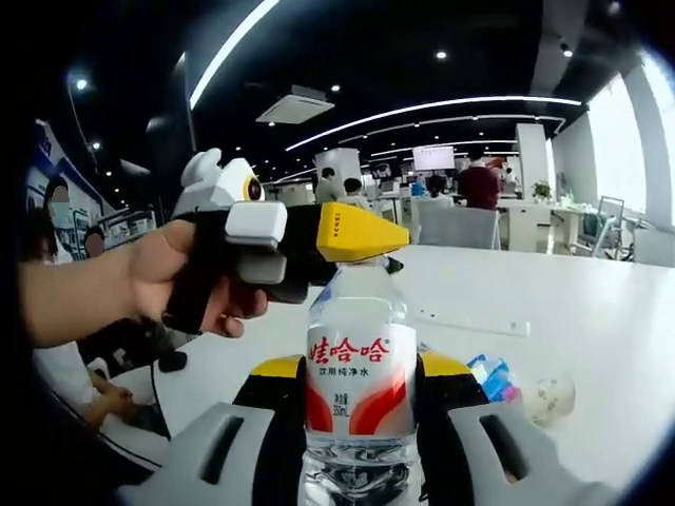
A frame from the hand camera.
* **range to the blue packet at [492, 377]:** 0.25 m
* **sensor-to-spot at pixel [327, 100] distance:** 3.15 m
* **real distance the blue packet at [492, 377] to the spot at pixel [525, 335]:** 0.20 m
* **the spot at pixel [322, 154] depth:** 5.39 m
